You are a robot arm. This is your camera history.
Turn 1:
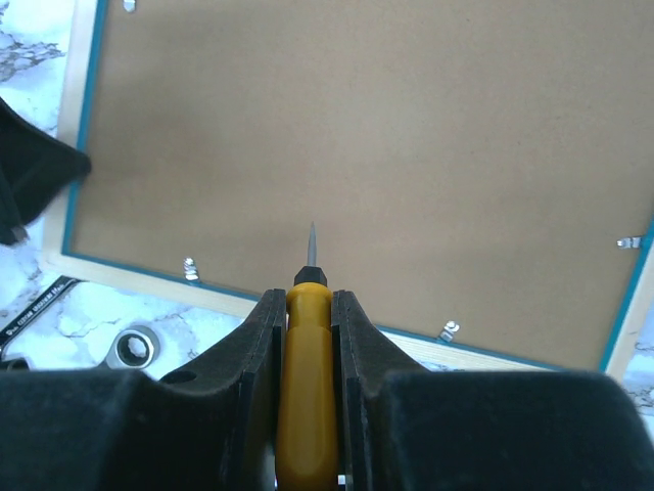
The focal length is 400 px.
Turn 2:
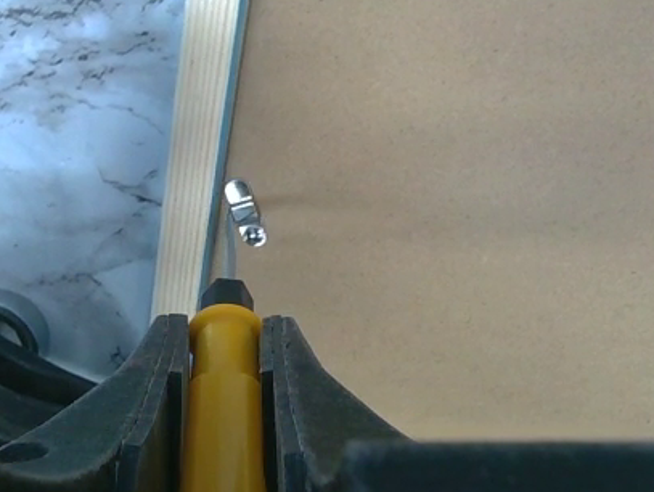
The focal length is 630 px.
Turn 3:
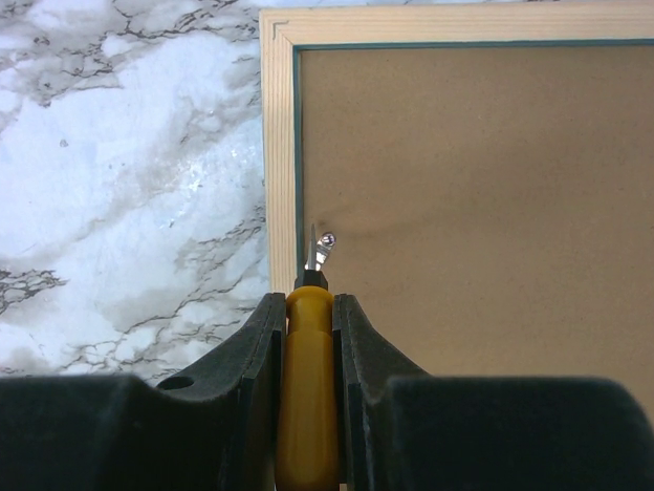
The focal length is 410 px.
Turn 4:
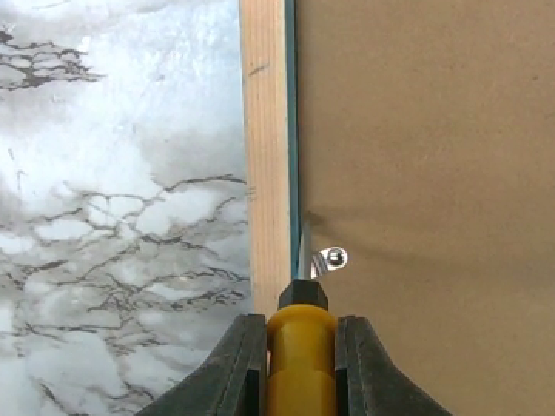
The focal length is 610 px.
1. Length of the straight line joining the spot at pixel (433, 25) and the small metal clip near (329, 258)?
It's about 84 millimetres.
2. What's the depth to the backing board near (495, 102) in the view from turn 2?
Estimated at 187 millimetres.
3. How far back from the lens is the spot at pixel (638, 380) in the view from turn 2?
220 millimetres or so.
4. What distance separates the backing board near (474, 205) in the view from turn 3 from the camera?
Around 202 millimetres.
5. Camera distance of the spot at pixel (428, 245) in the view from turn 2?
Roughly 204 millimetres.
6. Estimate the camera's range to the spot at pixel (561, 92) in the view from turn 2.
Roughly 185 millimetres.
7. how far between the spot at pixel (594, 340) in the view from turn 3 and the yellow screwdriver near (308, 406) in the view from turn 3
My estimate is 187 millimetres.
